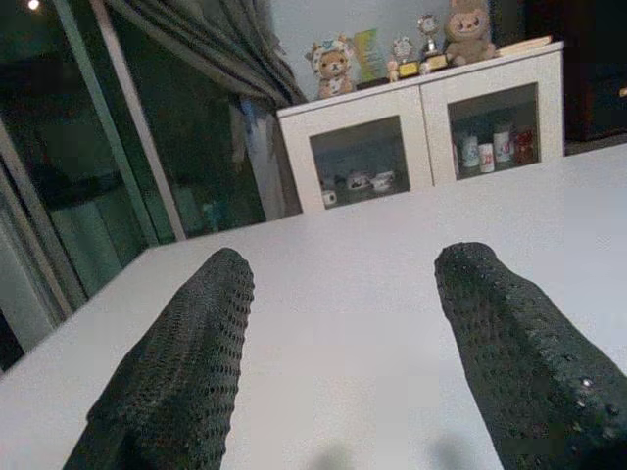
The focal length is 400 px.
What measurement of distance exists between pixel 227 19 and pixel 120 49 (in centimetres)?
36.3

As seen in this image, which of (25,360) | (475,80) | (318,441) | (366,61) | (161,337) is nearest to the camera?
(161,337)

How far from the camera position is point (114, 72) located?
1.24 meters

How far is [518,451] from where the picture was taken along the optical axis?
6.9cm

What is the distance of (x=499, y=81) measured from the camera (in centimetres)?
93.7

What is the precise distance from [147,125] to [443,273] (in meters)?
1.37

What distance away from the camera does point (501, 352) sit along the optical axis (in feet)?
0.24

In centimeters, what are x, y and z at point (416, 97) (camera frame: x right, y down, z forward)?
(24.0, -32.6, 94.0)

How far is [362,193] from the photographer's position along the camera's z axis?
1.04 m

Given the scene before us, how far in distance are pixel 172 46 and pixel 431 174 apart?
31.92 inches

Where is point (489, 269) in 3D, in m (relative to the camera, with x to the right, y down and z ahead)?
(0.036, 0.007, 0.082)

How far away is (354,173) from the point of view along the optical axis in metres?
1.01

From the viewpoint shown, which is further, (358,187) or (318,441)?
(358,187)

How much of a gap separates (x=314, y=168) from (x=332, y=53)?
37.3 cm

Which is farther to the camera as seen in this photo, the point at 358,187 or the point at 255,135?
the point at 255,135

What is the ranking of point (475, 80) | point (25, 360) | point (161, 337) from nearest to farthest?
point (161, 337) → point (25, 360) → point (475, 80)

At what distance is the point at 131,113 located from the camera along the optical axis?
1.27 m

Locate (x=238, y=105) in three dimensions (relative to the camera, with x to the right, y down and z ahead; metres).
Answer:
(-0.244, -0.411, 1.259)

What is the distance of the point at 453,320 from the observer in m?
0.10

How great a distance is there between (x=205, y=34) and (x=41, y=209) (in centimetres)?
79.0

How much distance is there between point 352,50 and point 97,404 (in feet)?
3.98

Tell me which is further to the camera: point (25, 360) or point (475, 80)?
point (475, 80)

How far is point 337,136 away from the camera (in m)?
0.97
